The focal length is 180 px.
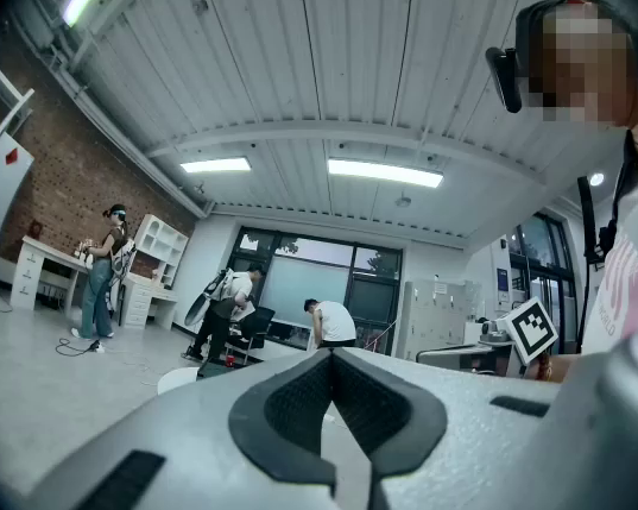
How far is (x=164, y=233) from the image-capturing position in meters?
3.007

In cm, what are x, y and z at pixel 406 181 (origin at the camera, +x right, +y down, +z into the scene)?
(96.0, -82.0, 176.7)

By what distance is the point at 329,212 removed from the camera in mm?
3467

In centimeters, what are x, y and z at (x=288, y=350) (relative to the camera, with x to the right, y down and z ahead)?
(-55.9, 167.8, 292.0)

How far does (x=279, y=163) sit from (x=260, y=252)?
6.877 ft

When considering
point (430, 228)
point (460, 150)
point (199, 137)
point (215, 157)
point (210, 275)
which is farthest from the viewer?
point (210, 275)

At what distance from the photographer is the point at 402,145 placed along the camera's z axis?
1.539 meters

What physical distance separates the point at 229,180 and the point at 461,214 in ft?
13.704

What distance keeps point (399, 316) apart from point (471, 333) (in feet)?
4.022

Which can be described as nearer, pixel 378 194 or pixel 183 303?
pixel 378 194

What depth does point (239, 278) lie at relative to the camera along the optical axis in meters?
2.183

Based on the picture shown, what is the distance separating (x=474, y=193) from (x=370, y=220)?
6.160 feet

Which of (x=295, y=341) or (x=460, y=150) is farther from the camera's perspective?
(x=295, y=341)

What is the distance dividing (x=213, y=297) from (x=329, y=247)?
8.010 ft

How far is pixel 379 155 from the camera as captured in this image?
1971 mm

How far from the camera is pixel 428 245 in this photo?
322.0 centimetres

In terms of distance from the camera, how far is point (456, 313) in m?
2.280

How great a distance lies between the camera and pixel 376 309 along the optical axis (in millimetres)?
3246

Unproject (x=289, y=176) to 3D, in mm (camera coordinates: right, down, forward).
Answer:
(-483, -1261, 2741)

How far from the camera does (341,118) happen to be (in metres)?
1.628

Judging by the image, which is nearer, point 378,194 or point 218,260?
point 378,194

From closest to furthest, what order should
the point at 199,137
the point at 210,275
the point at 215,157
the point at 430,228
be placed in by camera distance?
1. the point at 199,137
2. the point at 215,157
3. the point at 430,228
4. the point at 210,275

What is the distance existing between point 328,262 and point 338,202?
48.61 inches
